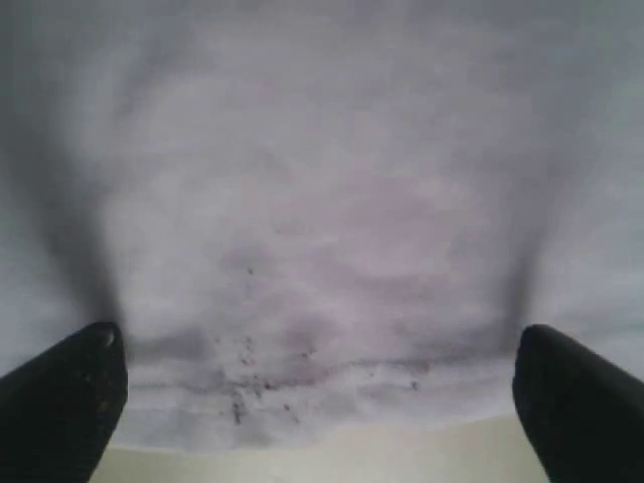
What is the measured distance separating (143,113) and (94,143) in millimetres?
13

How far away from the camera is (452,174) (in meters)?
0.118

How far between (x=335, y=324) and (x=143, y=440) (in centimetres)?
6.2

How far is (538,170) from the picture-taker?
118 millimetres

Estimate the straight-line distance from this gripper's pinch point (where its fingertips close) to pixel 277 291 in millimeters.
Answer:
18

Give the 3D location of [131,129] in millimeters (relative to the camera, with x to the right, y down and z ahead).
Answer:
(-42, -20, 109)

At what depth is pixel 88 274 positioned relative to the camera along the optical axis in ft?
0.396

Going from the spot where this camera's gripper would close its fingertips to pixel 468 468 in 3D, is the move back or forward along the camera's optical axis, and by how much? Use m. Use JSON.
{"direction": "forward", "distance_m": 0.032}

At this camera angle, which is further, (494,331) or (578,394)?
(494,331)

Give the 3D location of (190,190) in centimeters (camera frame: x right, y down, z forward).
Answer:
(-3.0, -0.7, 11.5)

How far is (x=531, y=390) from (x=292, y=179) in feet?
0.237

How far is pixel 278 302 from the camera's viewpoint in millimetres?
125

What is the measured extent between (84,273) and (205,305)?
0.098 feet

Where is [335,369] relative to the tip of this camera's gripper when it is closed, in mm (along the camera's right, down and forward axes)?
(4, 7, 11)

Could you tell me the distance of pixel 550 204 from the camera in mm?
122

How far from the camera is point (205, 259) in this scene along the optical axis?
0.397 feet

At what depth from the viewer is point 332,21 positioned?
0.341ft

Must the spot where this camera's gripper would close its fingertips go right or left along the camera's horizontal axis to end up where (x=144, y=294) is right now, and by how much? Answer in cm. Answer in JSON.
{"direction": "left", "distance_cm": 4.3}

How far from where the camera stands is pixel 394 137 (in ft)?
0.372

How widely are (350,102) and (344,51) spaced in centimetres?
1.1

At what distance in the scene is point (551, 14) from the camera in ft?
0.349

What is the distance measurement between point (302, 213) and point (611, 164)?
0.244 feet

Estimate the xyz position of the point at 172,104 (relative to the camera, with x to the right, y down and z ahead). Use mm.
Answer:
(-32, -25, 108)
